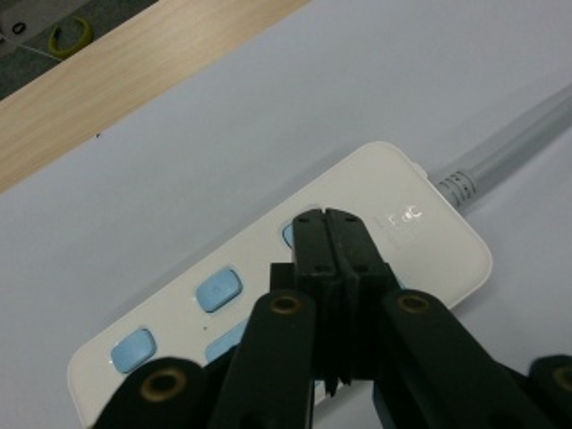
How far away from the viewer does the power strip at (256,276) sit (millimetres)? 154
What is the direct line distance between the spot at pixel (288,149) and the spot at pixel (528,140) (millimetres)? 114
